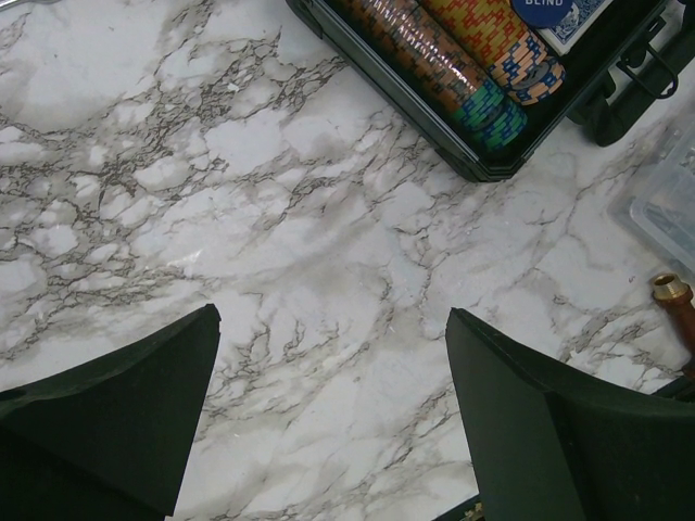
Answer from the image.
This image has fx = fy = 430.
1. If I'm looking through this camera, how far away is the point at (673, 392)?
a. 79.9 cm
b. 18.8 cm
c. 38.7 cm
c
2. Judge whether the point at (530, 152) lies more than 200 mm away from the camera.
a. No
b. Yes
b
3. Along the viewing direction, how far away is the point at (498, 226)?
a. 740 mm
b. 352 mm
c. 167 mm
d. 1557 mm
b
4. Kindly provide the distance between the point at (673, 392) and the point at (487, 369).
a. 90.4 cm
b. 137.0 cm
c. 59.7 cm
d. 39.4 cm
d
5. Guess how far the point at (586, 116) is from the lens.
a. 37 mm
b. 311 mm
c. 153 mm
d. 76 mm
b
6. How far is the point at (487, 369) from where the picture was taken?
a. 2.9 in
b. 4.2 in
b
